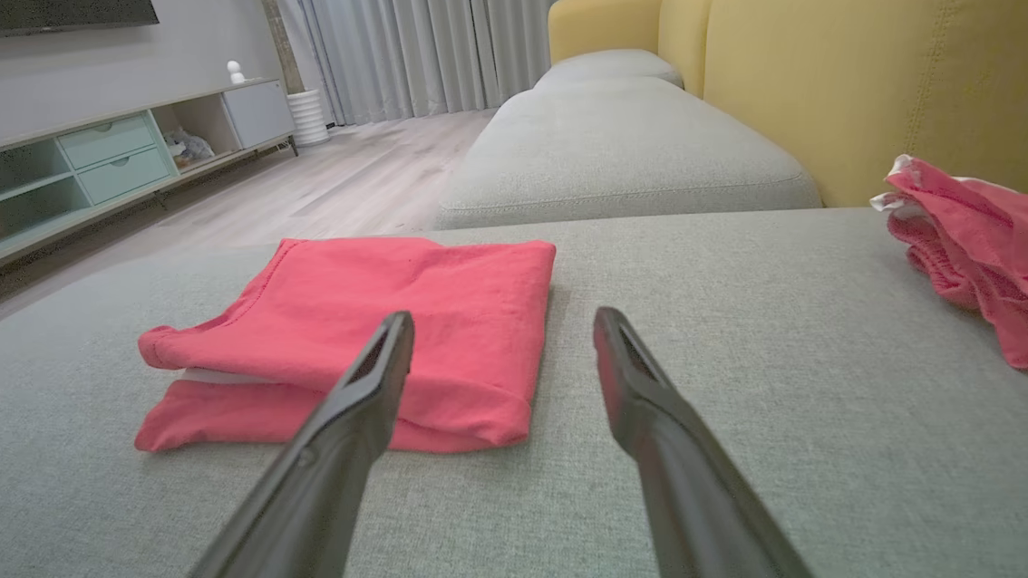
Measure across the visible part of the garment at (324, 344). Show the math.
Real size: about 21.5 cm
Endpoints: (138, 343), (542, 346)
Size in pixels = sqrt((542 - 138)^2 + (346 - 343)^2) = 404 px
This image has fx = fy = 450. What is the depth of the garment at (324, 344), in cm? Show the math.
Depth = focal length * real size / size in pixels = 450 * 21.5 / 404 = 23.9 cm
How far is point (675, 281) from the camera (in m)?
0.296
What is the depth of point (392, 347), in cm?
9.2
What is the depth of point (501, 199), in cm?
62.8
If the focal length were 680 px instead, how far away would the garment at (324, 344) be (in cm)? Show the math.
Depth = focal length * real size / size in pixels = 680 * 21.5 / 404 = 36.2 cm
